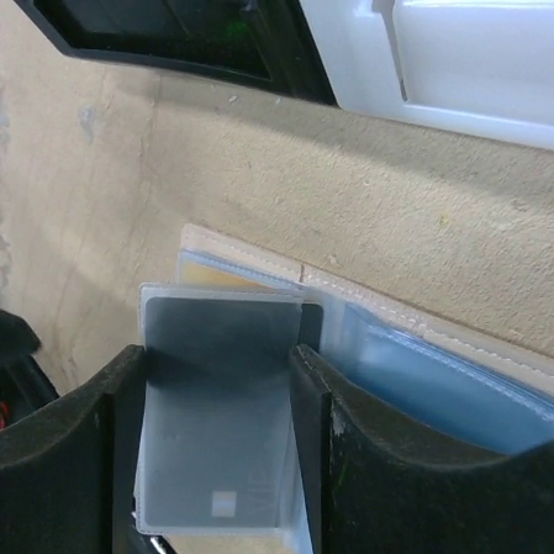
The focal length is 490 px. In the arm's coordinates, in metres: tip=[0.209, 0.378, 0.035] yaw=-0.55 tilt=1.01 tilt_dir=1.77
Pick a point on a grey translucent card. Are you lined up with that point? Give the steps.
Grey translucent card: at (217, 421)
Spot straight below the gripper: (219, 354)
Offset right in the image ≈ -0.001 m
Offset up in the image ≈ -0.023 m
Image right, in the arm's axes = (cos(yaw), sin(yaw)) = (cos(-0.55), sin(-0.55)) = (0.853, -0.523)
Image up, in the arm's axes = (-sin(yaw), cos(yaw)) = (0.523, 0.853)
Move = offset right · image right + offset up · image up = -0.001 · (0.853, -0.523) + (-0.023) · (0.523, 0.853) = (-0.013, -0.019) m
Goal = tip + move = (0.209, 0.378) + (-0.013, -0.019) = (0.196, 0.359) m
Distance to move = √((-0.013)² + (-0.019)²) = 0.023 m
Lined up (within 0.02 m)? 0.023 ≥ 0.02, so no
